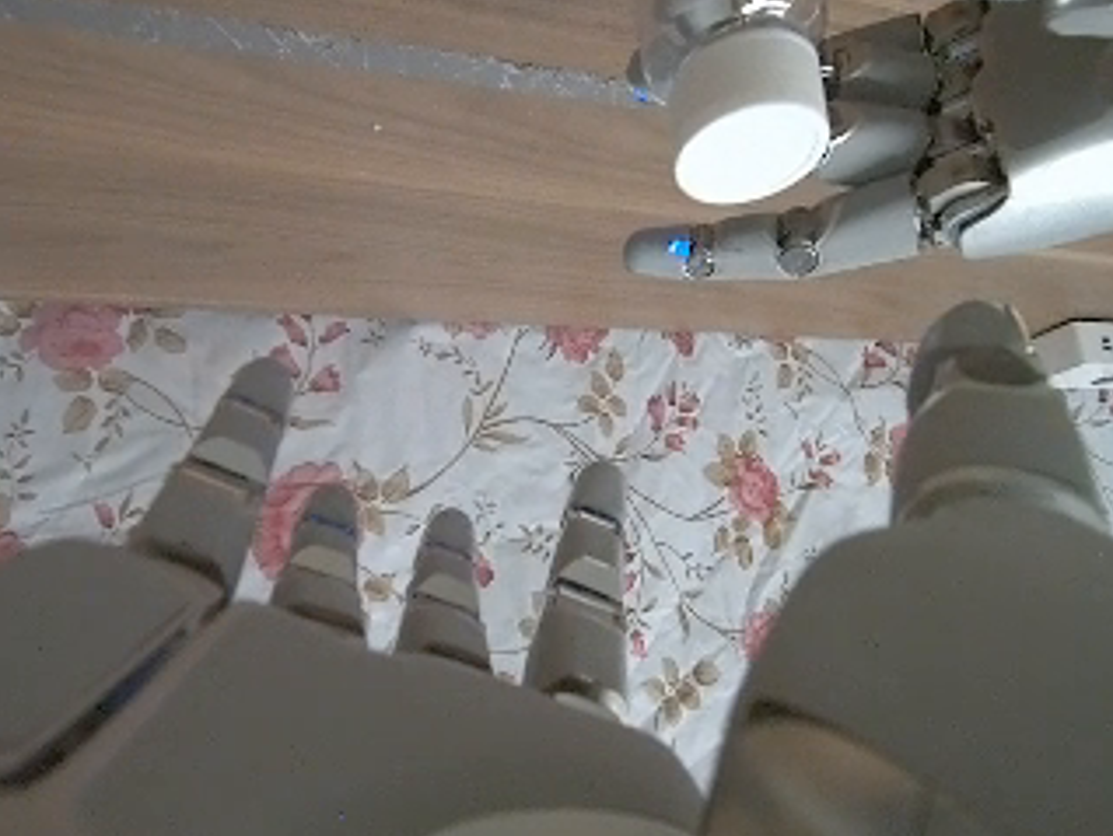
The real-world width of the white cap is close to three centimetres.
